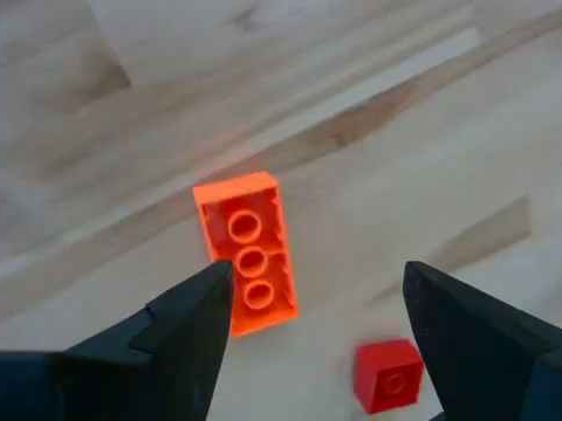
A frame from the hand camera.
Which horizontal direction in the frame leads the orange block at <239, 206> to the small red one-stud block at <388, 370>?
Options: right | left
right
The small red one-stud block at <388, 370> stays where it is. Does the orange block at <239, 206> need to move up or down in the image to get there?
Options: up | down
down
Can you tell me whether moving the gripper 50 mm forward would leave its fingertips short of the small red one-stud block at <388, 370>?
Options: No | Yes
Yes
